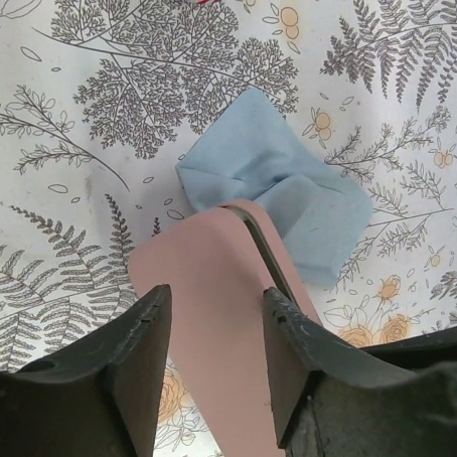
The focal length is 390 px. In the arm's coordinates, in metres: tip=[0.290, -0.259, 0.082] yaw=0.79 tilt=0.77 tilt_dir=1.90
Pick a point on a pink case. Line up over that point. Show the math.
Pink case: at (210, 262)
Where the gripper would land: (206, 290)
Gap right in the picture ≈ 0.001 m
Gap up in the picture ≈ 0.011 m
Picture right, in the arm's axes = (cos(yaw), sin(yaw)) = (cos(0.79), sin(0.79)) = (0.704, 0.710)
Picture up, in the arm's axes = (-sin(yaw), cos(yaw)) = (-0.710, 0.704)
Move = gap right × picture right + gap up × picture up = 0.001 × (0.704, 0.710) + 0.011 × (-0.710, 0.704) = (-0.007, 0.008) m
Goal = tip + move = (0.290, -0.259) + (-0.007, 0.008) = (0.283, -0.251) m
Length of the move = √((-0.007)² + 0.008²) = 0.011 m
Already lined up (within 0.02 m)? 0.011 < 0.02, so yes
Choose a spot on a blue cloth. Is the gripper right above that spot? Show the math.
Blue cloth: at (249, 156)
Where the gripper would land: (206, 290)
Gap right in the picture ≈ 0.049 m
Gap up in the picture ≈ 0.054 m
Picture right, in the arm's axes = (cos(yaw), sin(yaw)) = (cos(0.79), sin(0.79)) = (0.704, 0.710)
Picture up, in the arm's axes = (-sin(yaw), cos(yaw)) = (-0.710, 0.704)
Move = gap right × picture right + gap up × picture up = 0.049 × (0.704, 0.710) + 0.054 × (-0.710, 0.704) = (-0.004, 0.073) m
Goal = tip + move = (0.290, -0.259) + (-0.004, 0.073) = (0.286, -0.186) m
Length of the move = √((-0.004)² + 0.073²) = 0.073 m
Lined up (within 0.02 m)? 0.073 ≥ 0.02, so no
